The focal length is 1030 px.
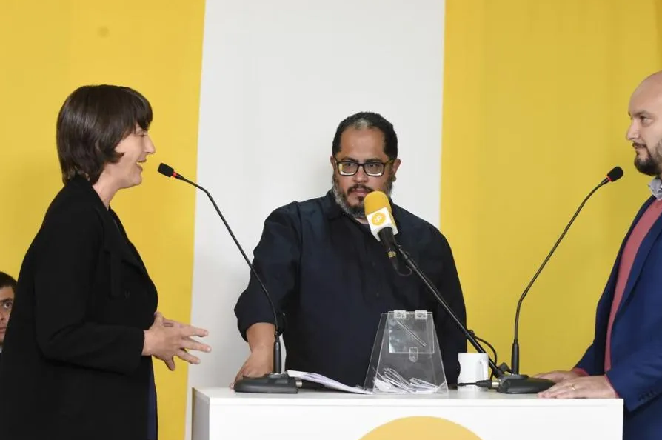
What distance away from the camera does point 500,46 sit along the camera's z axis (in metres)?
4.51

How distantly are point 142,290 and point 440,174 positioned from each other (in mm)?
2196

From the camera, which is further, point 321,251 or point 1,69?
point 1,69

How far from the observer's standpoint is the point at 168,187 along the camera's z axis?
4382mm

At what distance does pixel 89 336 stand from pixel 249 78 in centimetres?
234

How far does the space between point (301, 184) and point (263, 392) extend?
2210 millimetres

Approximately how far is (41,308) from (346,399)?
2.28 ft

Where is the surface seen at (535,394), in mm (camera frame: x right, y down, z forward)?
(457, 391, 2303)

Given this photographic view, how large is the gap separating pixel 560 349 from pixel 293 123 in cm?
151

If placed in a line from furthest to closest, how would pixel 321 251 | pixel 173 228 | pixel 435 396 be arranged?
pixel 173 228
pixel 321 251
pixel 435 396

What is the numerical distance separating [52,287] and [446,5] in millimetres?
2724

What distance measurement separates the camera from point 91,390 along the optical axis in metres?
2.32

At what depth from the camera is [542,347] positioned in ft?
14.5

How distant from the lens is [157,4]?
447 centimetres

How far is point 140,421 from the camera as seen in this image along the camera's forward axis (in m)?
2.39

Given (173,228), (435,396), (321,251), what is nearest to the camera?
(435,396)

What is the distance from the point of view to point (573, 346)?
4.43 m

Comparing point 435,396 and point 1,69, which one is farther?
point 1,69

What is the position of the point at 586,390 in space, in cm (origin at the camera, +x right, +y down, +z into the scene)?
(57, 38, 231)

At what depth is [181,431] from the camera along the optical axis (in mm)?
4338

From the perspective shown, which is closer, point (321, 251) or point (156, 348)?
point (156, 348)

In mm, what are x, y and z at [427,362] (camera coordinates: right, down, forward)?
(223, 329, 2381)

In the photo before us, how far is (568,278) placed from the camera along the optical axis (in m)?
4.43
